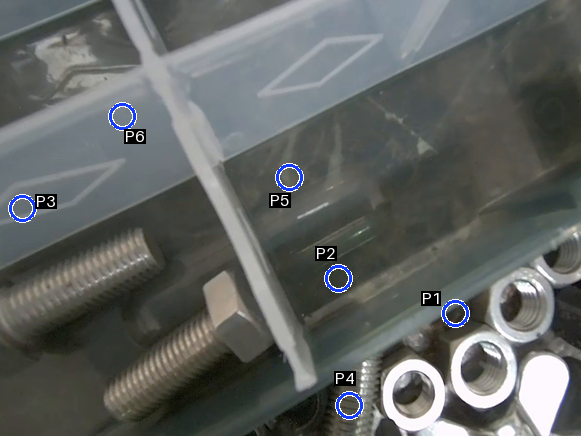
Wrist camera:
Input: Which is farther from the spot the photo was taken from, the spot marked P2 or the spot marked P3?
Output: spot marked P2
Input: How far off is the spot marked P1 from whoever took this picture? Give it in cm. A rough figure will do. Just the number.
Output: 12
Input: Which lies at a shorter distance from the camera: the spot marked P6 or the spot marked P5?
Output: spot marked P6
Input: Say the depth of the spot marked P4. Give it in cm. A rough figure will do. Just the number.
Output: 10
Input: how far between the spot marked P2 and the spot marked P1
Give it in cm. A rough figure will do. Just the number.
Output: 5
